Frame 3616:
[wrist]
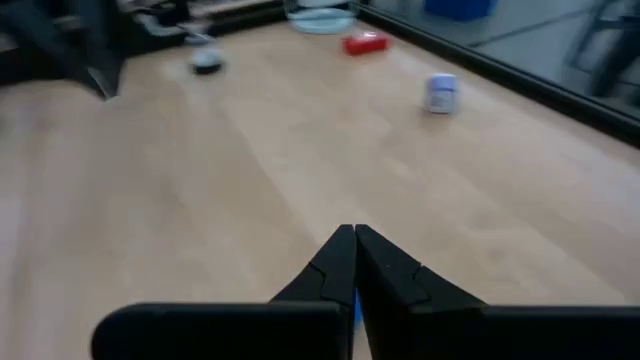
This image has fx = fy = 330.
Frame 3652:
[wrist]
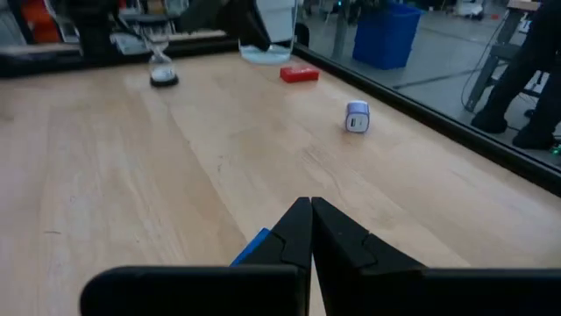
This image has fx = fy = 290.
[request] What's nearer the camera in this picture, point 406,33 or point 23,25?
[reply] Point 23,25 is closest.
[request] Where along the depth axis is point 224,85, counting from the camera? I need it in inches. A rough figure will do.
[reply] The camera is 19 inches from point 224,85.
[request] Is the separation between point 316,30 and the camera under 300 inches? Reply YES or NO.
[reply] YES
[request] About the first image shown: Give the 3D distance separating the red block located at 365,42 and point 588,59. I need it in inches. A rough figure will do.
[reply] Best guess: 101 inches.
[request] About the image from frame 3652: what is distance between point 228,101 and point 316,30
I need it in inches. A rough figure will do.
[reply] Estimated: 150 inches.
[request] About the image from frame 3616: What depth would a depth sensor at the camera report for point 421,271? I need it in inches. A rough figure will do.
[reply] About 3 inches.
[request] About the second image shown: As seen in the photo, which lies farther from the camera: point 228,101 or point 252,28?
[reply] Point 228,101, by depth.
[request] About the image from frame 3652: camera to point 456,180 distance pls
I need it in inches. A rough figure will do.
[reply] Roughly 12 inches.
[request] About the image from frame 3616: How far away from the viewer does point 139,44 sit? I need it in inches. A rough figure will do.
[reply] 20 inches or so.
